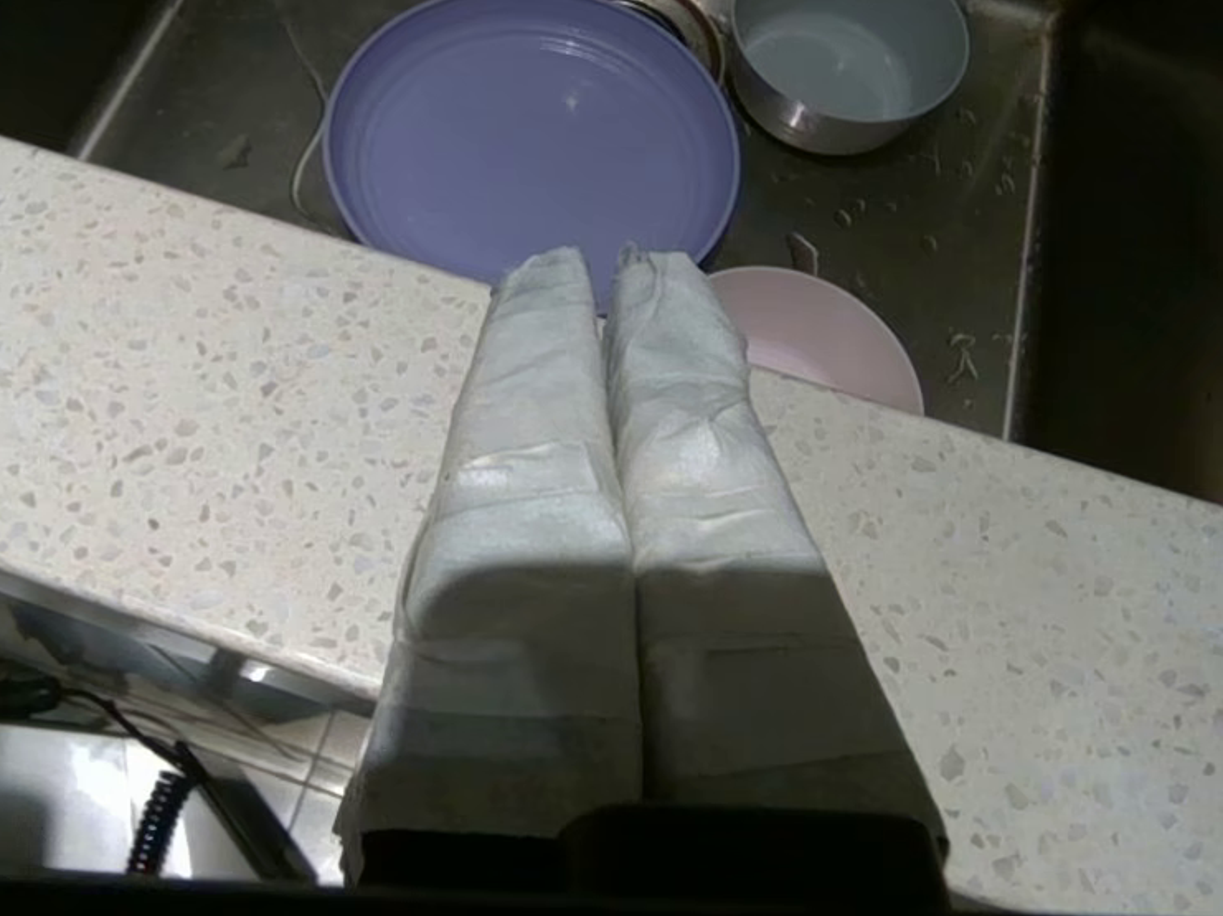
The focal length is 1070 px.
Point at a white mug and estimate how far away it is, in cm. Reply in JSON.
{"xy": [845, 43], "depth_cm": 56.3}
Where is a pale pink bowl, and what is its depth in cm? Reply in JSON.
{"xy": [835, 334], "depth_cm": 45.6}
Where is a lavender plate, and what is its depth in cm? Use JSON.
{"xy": [533, 131], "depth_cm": 52.7}
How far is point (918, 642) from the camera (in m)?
0.211
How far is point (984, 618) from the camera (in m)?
0.214
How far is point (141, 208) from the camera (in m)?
0.252
